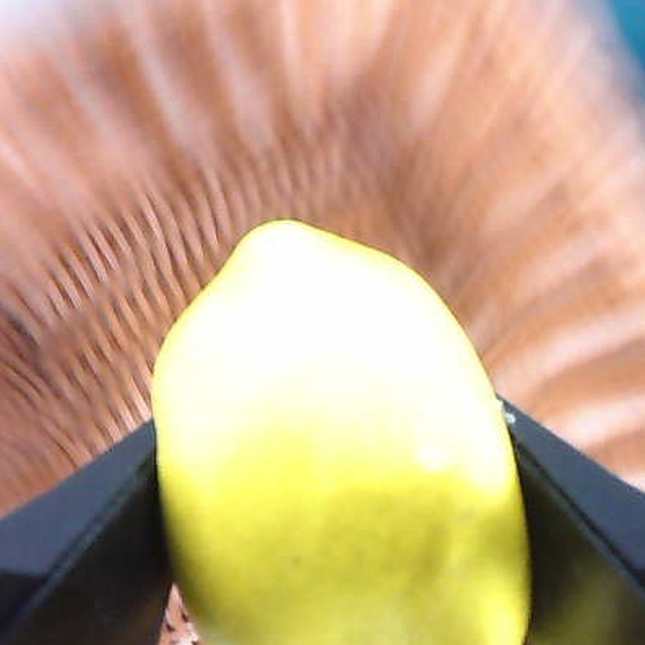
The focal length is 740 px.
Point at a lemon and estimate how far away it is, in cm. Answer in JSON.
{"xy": [340, 481], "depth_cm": 8.8}
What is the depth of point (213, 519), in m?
0.091
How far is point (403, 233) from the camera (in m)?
0.237
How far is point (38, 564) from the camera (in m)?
0.082
